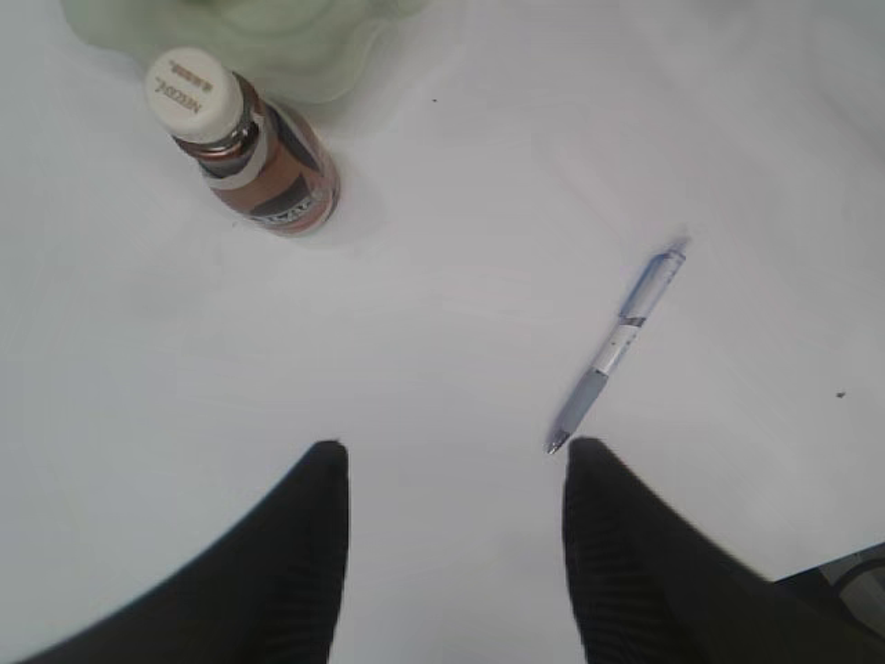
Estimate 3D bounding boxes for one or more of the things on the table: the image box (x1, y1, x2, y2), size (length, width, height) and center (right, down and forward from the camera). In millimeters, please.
brown bottle: [147, 47, 339, 235]; [46, 45, 164]; [-81, -78, 327] mm

